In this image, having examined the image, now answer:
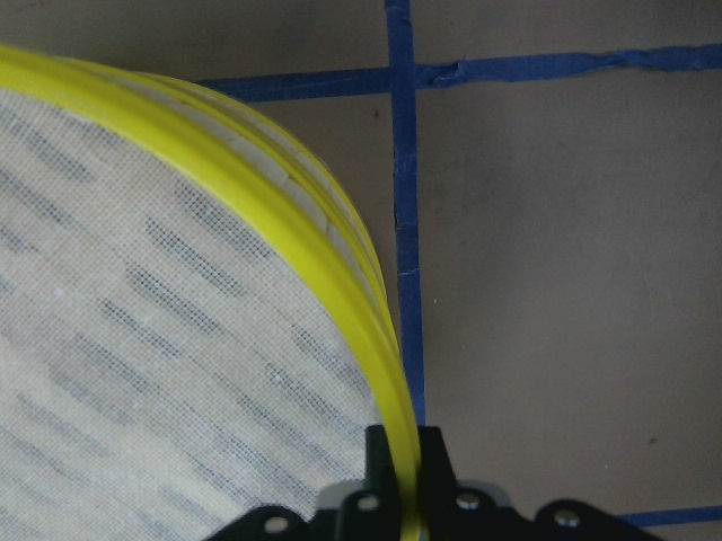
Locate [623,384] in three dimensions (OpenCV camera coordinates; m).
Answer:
(0.129, 0.057, 0.260)

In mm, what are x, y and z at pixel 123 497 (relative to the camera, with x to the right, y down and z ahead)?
(-86, 81, 187)

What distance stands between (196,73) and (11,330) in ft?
0.383

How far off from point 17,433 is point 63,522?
0.037 metres

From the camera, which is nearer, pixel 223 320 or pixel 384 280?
pixel 223 320

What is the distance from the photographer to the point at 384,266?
238 mm

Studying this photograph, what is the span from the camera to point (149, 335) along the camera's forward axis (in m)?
0.169

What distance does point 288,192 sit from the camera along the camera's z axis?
11.6cm

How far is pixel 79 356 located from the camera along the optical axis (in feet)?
0.568

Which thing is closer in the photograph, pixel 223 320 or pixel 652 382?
pixel 223 320

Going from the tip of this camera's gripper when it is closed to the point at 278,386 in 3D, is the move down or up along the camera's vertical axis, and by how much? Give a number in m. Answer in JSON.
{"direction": "up", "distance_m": 0.021}

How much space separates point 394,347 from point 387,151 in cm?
11.9

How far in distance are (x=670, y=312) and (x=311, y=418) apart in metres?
0.184

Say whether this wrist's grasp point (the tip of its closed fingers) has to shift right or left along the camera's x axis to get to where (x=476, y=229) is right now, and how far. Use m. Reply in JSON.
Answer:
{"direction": "right", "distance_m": 0.039}

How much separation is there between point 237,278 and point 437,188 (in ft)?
0.351

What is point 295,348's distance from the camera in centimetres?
16.0

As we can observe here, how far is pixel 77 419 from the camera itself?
0.181 m

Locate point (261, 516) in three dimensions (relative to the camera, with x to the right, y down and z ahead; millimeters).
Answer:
(-21, 50, 106)

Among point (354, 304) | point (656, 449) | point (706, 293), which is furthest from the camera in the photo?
point (656, 449)

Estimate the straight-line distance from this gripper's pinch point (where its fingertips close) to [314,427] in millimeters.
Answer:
30

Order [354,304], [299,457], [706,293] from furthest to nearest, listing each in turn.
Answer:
[706,293], [299,457], [354,304]

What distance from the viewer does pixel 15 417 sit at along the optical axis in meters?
0.180

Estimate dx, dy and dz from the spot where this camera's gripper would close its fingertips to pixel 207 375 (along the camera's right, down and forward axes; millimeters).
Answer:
(-63, -23, 12)

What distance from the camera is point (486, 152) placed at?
223 mm

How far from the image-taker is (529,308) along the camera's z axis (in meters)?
0.246

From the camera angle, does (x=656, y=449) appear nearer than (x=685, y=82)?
No
